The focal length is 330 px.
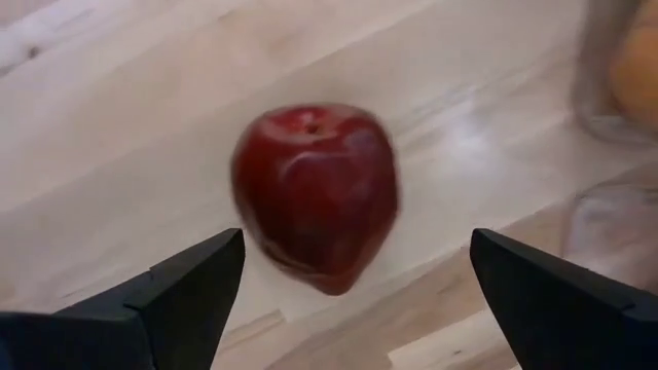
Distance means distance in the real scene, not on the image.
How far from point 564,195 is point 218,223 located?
0.692 ft

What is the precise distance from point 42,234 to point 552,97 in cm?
31.4

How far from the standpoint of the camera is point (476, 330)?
21.1 centimetres

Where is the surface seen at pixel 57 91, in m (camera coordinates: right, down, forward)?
(-0.157, -0.055, 0.188)

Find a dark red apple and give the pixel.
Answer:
[314,195]

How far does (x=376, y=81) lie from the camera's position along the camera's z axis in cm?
19.1

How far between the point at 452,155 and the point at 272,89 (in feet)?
0.367

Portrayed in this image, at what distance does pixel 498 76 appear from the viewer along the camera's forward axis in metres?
0.192

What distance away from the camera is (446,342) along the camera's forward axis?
212 mm

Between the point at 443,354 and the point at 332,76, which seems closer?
the point at 332,76

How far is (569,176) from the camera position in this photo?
0.656 feet

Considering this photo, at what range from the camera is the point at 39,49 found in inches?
7.31

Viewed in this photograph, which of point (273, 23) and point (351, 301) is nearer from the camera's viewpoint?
point (273, 23)

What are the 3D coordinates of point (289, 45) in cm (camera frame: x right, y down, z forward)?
(-2.4, -8.1, 18.8)

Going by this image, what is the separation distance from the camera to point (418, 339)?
8.31 inches

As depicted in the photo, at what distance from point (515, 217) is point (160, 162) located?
8.48 inches

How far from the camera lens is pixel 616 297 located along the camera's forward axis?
0.063 m

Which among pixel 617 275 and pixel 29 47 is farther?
pixel 617 275
